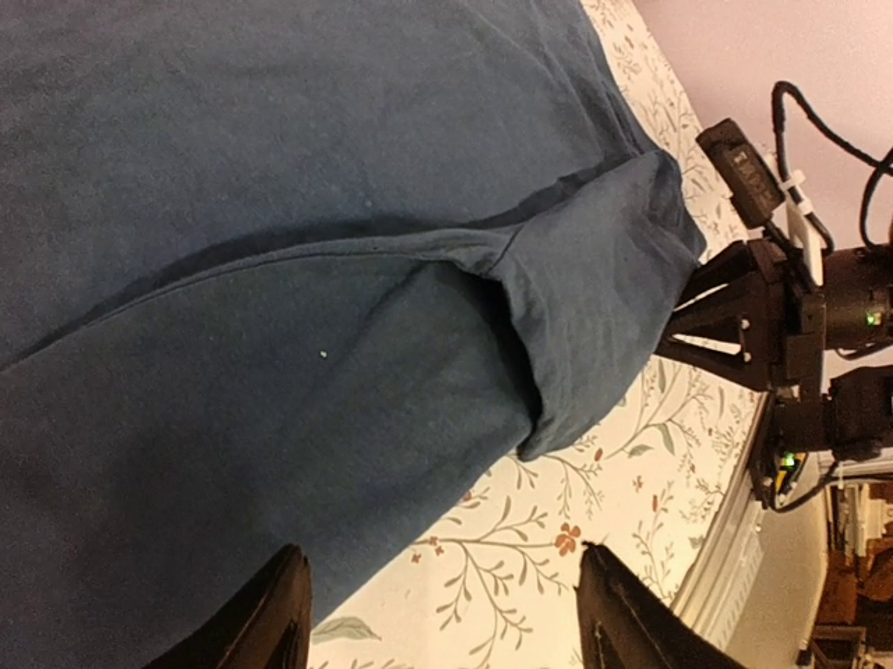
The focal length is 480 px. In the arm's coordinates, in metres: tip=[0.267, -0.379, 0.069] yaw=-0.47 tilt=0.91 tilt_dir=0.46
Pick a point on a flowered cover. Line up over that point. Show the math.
Flowered cover: at (476, 595)
Spot straight below the gripper: (334, 528)
Gap right in the image ≈ 0.065 m
Gap up in the image ≈ -0.037 m
Image right, in the arm's axes = (cos(yaw), sin(yaw)) = (cos(-0.47), sin(-0.47)) = (0.892, -0.453)
Image up, in the arm's axes = (-sin(yaw), cos(yaw)) = (0.453, 0.892)
Move = gap right × image right + gap up × image up = 0.065 × (0.892, -0.453) + (-0.037) × (0.453, 0.892) = (0.041, -0.062) m
Target = tip + move = (0.267, -0.379) + (0.041, -0.062) = (0.308, -0.441) m
Distance to move = √(0.041² + (-0.062)²) = 0.074 m
Lined up already (within 0.02 m)? 0.074 ≥ 0.02, so no
